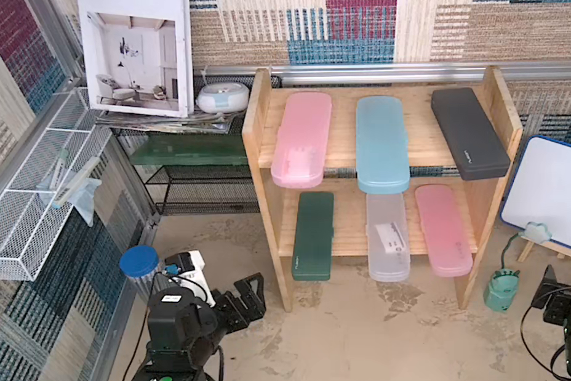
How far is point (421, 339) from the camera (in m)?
1.005
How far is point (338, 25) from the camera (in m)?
0.898
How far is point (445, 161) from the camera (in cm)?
71.0
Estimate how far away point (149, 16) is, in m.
0.792
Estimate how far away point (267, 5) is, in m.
0.865
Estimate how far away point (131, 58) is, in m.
0.807
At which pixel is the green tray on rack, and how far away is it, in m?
(157, 148), 1.015 m
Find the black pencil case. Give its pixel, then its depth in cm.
(477, 152), 66.8 cm
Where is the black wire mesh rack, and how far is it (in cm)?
(173, 189), 120.0 cm
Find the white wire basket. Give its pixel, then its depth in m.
(14, 240), 0.719 m
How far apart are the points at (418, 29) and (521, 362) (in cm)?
70.7
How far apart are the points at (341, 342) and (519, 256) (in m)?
0.474
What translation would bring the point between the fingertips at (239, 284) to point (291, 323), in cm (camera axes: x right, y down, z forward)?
6.1, 9.9, 21.0
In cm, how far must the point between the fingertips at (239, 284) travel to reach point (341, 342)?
28.7
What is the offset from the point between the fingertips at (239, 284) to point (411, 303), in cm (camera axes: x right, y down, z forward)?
32.8, 6.0, 24.4
